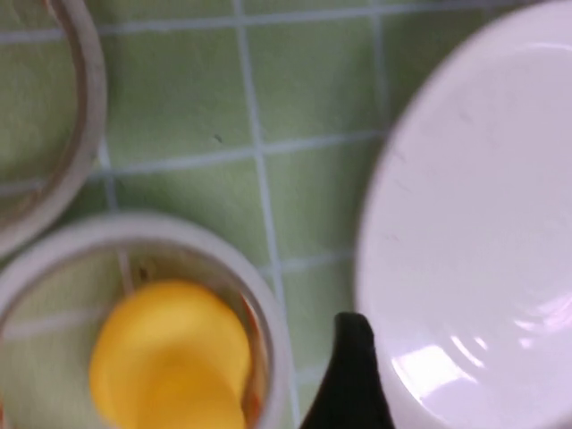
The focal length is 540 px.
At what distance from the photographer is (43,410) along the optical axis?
163 mm

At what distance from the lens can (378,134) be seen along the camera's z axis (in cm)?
19.5

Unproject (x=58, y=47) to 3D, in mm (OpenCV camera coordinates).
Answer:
(-65, -51, 159)

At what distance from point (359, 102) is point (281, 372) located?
0.097 metres

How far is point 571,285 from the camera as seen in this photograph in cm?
23.3

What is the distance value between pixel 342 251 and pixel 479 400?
3.55 inches

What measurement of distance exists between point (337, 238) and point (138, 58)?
0.089 metres

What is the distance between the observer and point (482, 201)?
21.2cm

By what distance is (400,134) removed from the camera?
198 millimetres

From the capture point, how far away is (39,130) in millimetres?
159

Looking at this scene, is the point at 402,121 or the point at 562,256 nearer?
the point at 402,121

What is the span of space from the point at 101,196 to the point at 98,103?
29 mm

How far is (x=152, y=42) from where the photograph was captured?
0.167 meters

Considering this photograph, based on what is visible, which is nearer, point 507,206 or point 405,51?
point 405,51

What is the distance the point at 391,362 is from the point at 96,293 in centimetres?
10.9

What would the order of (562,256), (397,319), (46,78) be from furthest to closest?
(562,256) → (397,319) → (46,78)

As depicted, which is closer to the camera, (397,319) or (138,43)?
(138,43)

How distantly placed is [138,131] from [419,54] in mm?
104

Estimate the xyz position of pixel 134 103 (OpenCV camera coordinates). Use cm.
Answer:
(-4.5, -3.6, 16.6)

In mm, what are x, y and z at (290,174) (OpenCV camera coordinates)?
(3, -16, 186)

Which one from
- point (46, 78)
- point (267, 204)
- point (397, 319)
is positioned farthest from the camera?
point (397, 319)

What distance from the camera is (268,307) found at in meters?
0.171

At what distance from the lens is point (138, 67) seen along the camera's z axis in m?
0.166
